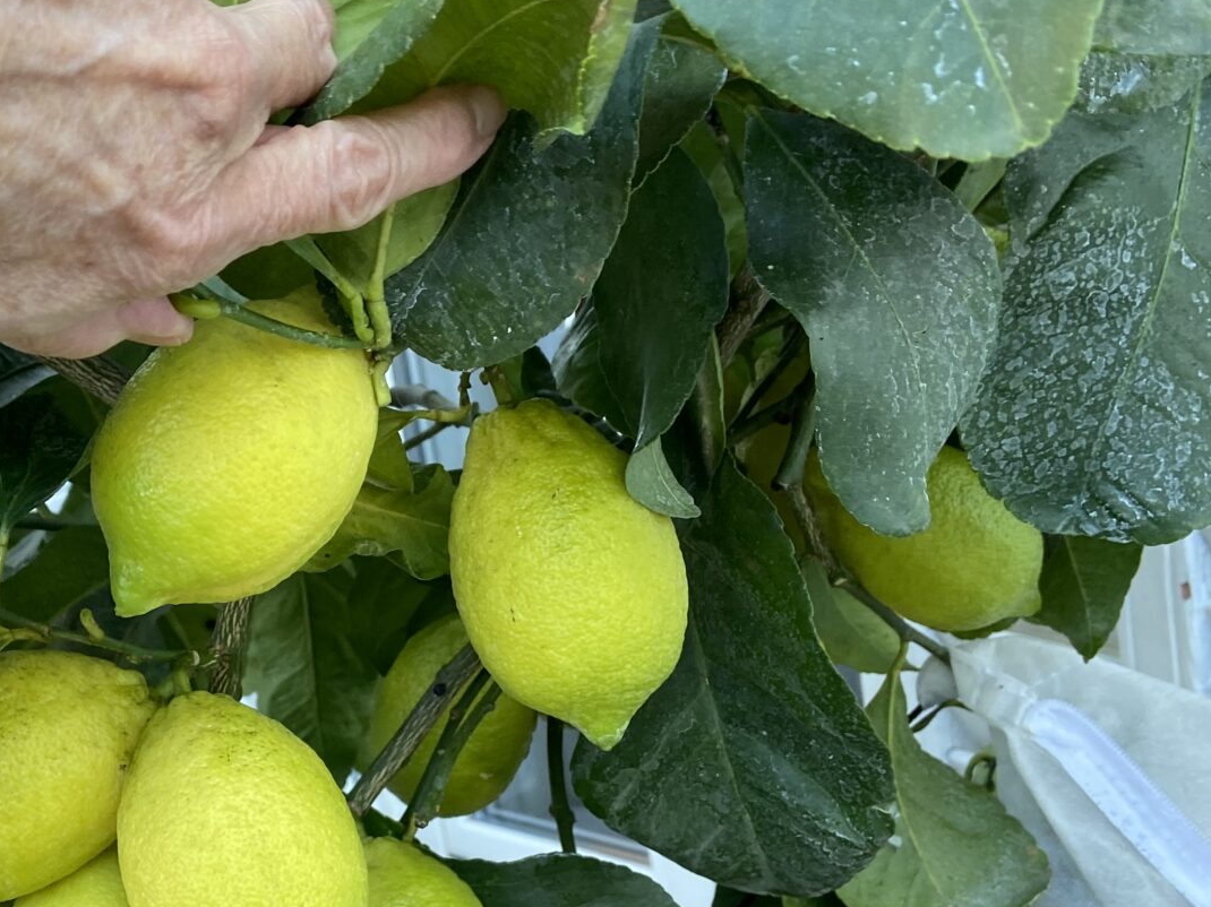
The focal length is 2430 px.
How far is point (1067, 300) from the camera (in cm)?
62.7
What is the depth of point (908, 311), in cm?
55.9
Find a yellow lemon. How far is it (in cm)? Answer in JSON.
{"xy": [564, 572], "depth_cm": 58.7}
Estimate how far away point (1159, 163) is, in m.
0.63
